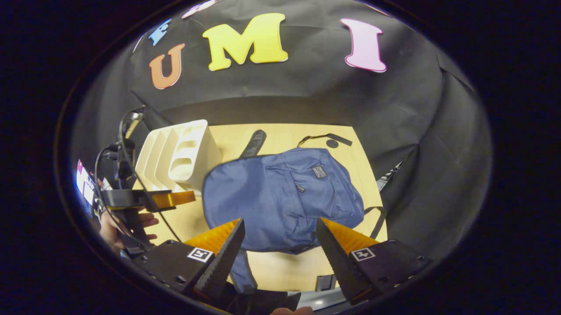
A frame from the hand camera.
what depth is the spot at (379, 230) at
Roughly is fine.
approximately 30 centimetres
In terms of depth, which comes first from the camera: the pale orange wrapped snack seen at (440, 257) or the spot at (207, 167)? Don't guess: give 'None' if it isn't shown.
None
What distance is the wooden table seen at (280, 131) from the camera at? Roughly is fine. Don't guess: give 'None' if it isn't shown.
approximately 63 centimetres
